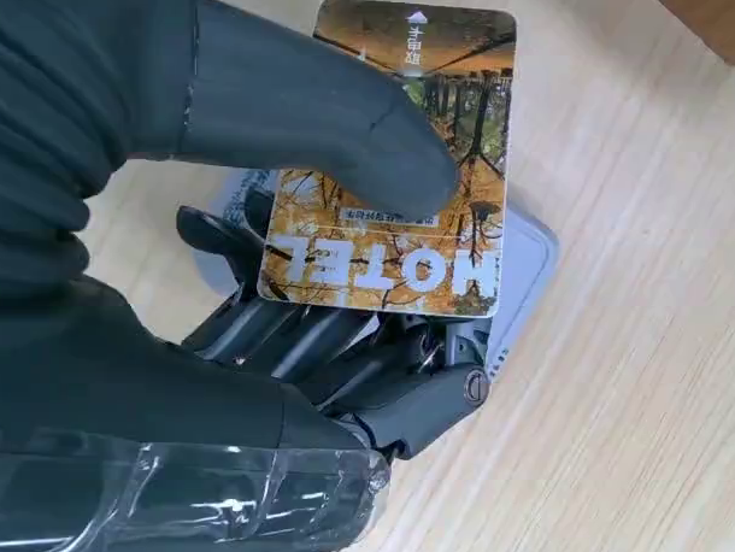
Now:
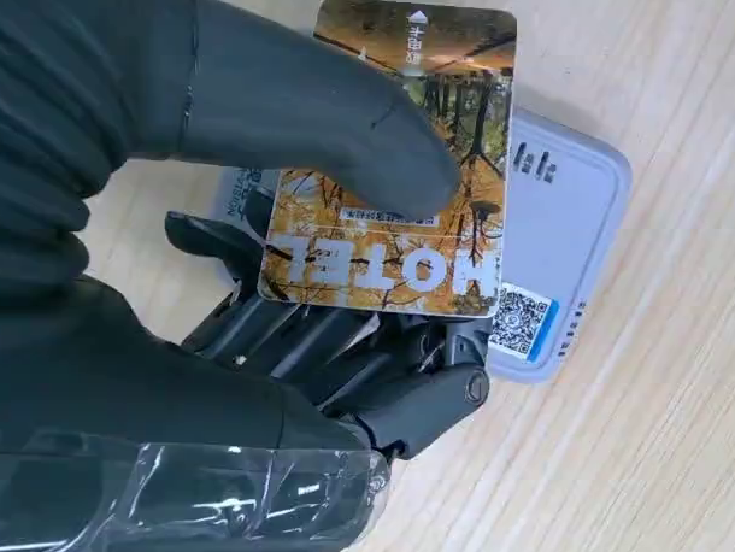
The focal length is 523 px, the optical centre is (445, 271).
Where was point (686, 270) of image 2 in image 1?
[589, 324]
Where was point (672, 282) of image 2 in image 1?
[578, 333]
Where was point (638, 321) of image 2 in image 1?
[549, 366]
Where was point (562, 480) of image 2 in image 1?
[479, 510]
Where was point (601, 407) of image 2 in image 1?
[516, 443]
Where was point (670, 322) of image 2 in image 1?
[576, 368]
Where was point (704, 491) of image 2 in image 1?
[604, 523]
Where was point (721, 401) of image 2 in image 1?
[618, 441]
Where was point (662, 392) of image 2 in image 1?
[568, 430]
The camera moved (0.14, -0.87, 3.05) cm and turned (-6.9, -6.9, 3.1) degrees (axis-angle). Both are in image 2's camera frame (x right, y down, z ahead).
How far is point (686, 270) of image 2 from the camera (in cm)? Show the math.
Same point in image 1: (589, 324)
Lens distortion: small
With the camera's turn undone = (589, 324) rotated by (6.9, 6.9, -3.1) degrees = (660, 252)
Shift in x = 660 − 686 = -26 px
Pixels from centre = 660 − 445 = 215 px
Depth = (focal length × move right − pixels from centre × move ahead) / shift = (523 × 0.14 − 215 × 3.05) / (-26) = (73.22 − 655.75) / (-26) = -582.53 / (-26) = 22.4 cm
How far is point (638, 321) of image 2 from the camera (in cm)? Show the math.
Same point in image 1: (549, 366)
Lens distortion: small
With the camera's turn undone = (549, 366) rotated by (6.9, 6.9, -3.1) degrees = (618, 296)
Shift in y = 296 − 321 = -25 px
Pixels from centre = 296 − 271 = 25 px
Depth = (focal length × move down − pixels from centre × move ahead) / shift = (523 × (-0.87) − 25 × 3.05) / (-25) = (-455.01 − 76.25) / (-25) = -531.26 / (-25) = 21.3 cm
